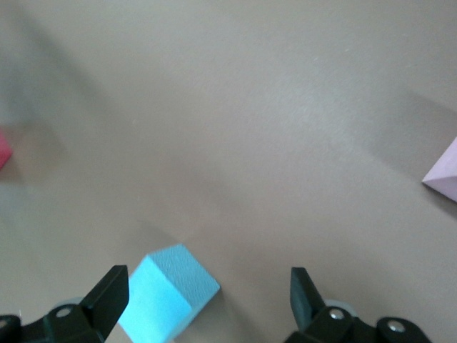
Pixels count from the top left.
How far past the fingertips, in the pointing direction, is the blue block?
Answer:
5.5 cm
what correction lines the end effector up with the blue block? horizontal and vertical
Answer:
left: 3.7 cm; down: 3.8 cm
